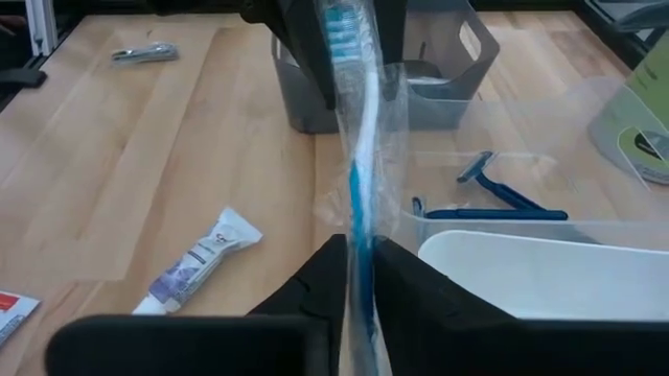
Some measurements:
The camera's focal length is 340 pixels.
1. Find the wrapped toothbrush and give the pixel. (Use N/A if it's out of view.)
(353, 157)
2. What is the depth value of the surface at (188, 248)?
26.0 cm, roughly.
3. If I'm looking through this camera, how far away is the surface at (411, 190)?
Approximately 29.4 cm.
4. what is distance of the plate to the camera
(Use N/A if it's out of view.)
N/A
